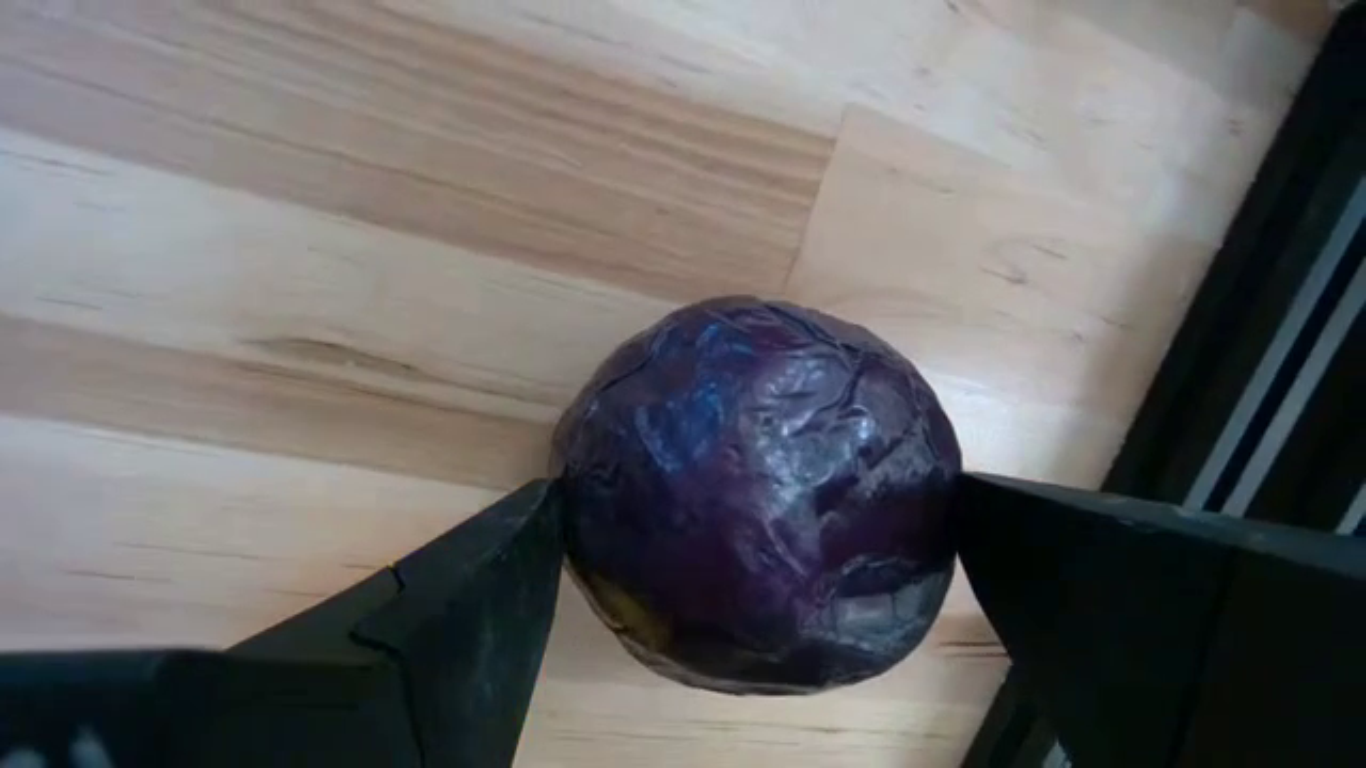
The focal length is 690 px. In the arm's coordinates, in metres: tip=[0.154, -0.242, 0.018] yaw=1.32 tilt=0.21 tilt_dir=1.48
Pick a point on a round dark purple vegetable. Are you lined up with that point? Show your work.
Round dark purple vegetable: at (760, 491)
Spot straight below the gripper: (763, 503)
Offset right in the picture ~ -0.006 m
Offset up in the picture ~ 0.012 m
Picture right, in the arm's axes = (cos(yaw), sin(yaw)) = (cos(1.32), sin(1.32)) = (0.248, 0.969)
Picture up, in the arm's axes = (-sin(yaw), cos(yaw)) = (-0.969, 0.248)
Move = offset right * picture right + offset up * picture up = -0.006 * (0.248, 0.969) + 0.012 * (-0.969, 0.248) = (-0.013, -0.003) m
Target = tip + move = (0.154, -0.242) + (-0.013, -0.003) = (0.141, -0.245) m
Distance to move = sqrt((-0.013)**2 + (-0.003)**2) = 0.013 m
Lined up (within 0.02 m)? 0.013 < 0.02, so yes
